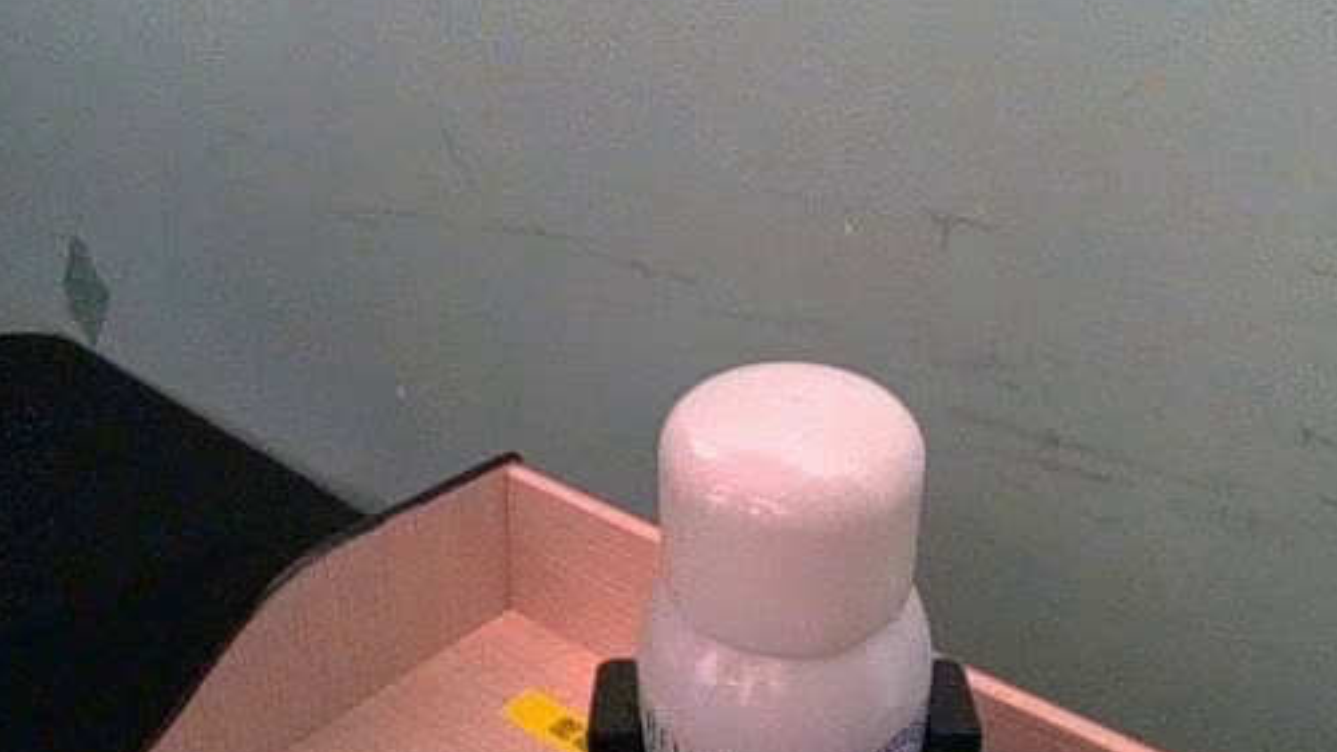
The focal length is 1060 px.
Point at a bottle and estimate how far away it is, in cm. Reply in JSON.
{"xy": [782, 656], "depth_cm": 12.8}
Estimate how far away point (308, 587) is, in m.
0.281
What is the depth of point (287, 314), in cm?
56.4
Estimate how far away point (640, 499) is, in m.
0.433
